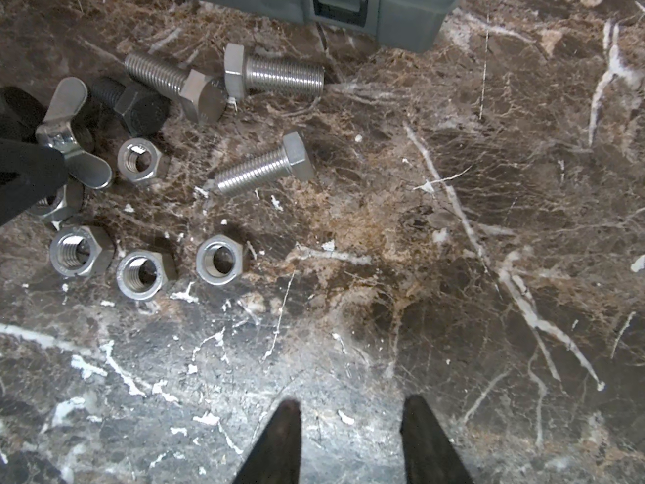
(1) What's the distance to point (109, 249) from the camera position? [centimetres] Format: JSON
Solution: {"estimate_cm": 18.7}
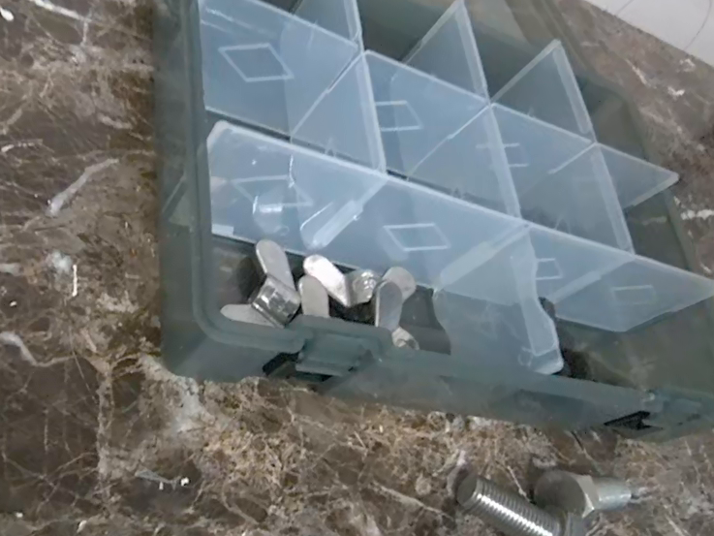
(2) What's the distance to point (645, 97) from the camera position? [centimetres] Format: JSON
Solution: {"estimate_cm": 62.0}
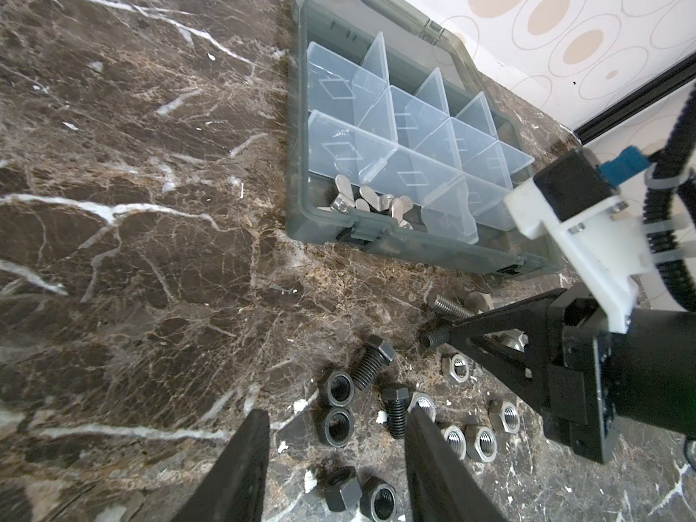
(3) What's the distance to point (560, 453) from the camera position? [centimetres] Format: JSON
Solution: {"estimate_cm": 29.5}
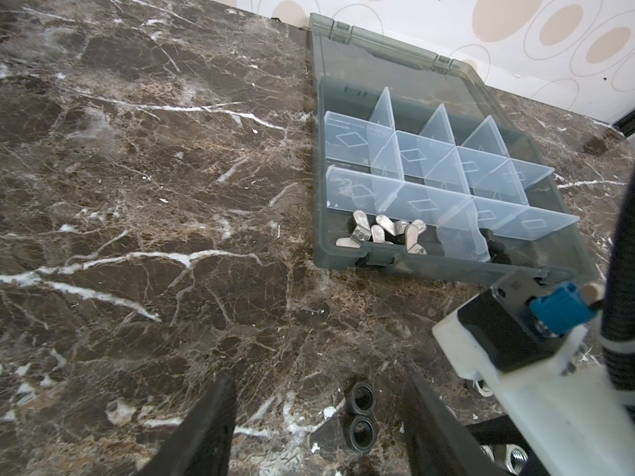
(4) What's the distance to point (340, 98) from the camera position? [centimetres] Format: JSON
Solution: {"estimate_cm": 31.8}
